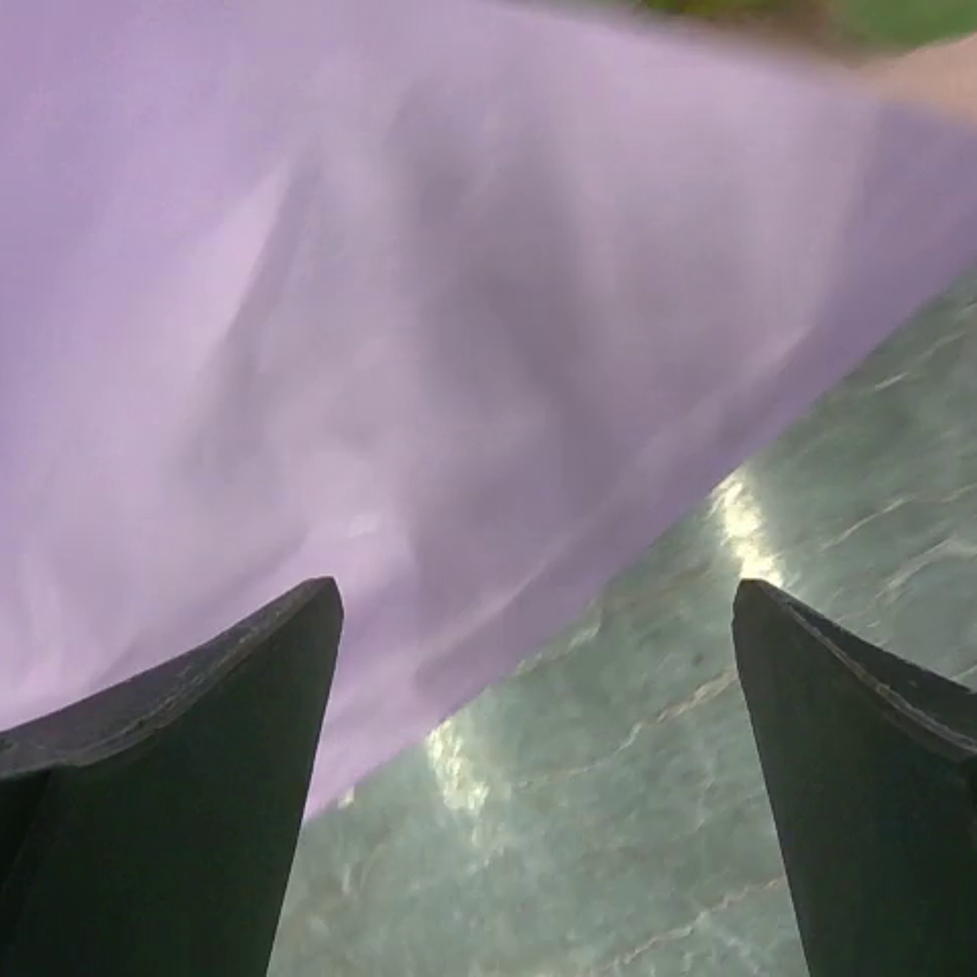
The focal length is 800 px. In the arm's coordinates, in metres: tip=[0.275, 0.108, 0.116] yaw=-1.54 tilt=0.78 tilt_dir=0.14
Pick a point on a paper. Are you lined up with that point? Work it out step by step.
Paper: at (412, 300)
Spot straight below the gripper: (575, 525)
Gap right in the image ≈ -0.051 m
Gap up in the image ≈ 0.072 m
Image right, in the arm's axes = (cos(yaw), sin(yaw)) = (cos(-1.54), sin(-1.54)) = (0.031, -1.000)
Image up, in the arm's axes = (-sin(yaw), cos(yaw)) = (1.000, 0.031)
Move = gap right × image right + gap up × image up = -0.051 × (0.031, -1.000) + 0.072 × (1.000, 0.031) = (0.070, 0.053) m
Goal = tip + move = (0.275, 0.108) + (0.070, 0.053) = (0.345, 0.161) m
Length of the move = √(0.070² + 0.053²) = 0.088 m
Lined up (within 0.02 m)? 0.088 ≥ 0.02, so no
